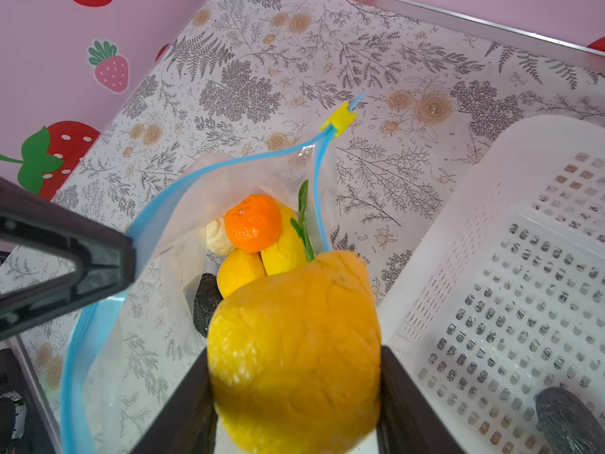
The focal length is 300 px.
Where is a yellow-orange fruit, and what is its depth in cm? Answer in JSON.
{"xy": [292, 314], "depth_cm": 8.2}
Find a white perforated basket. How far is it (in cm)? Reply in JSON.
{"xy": [501, 173], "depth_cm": 23.9}
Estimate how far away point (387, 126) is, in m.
0.384
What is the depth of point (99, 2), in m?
0.528
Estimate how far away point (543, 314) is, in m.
0.270
